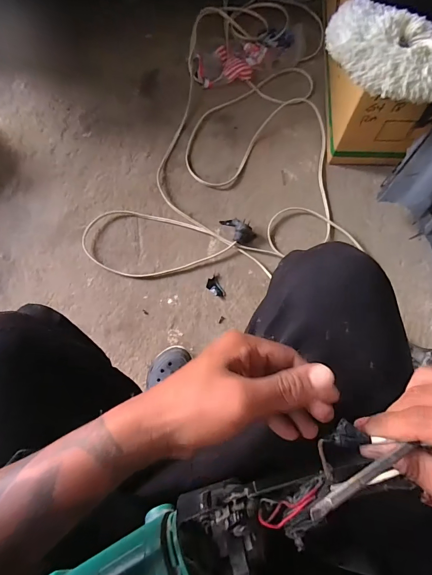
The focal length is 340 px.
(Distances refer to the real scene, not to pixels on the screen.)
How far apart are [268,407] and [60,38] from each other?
1.03 m

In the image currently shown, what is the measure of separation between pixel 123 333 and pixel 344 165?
2.053 ft

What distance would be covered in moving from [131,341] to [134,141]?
48.1 cm

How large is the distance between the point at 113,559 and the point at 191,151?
0.76 metres

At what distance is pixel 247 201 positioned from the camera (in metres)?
0.77

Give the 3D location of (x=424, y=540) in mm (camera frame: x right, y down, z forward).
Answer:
(183, 223, 295)

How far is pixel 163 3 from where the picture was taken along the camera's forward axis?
0.88 meters

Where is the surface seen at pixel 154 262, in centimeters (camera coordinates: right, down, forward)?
(-13.7, -5.5, 74.2)

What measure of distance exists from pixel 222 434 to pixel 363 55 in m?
0.59

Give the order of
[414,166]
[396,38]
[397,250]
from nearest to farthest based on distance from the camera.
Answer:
1. [396,38]
2. [414,166]
3. [397,250]

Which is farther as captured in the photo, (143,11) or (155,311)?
(143,11)

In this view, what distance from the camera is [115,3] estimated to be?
89.9 centimetres

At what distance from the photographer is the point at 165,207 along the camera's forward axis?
2.536ft

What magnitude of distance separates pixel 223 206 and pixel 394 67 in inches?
15.46

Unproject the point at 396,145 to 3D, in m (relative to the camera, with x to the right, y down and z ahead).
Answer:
(0.374, -0.294, 0.693)

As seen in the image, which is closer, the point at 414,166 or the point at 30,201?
the point at 414,166

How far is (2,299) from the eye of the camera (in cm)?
72.9

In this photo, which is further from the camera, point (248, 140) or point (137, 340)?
point (248, 140)

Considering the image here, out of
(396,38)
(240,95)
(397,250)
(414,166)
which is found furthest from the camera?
(240,95)

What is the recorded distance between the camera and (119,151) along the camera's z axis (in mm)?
805

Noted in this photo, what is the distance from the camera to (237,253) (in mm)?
735

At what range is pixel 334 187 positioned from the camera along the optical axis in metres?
0.77

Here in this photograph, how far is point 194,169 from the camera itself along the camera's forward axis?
784mm
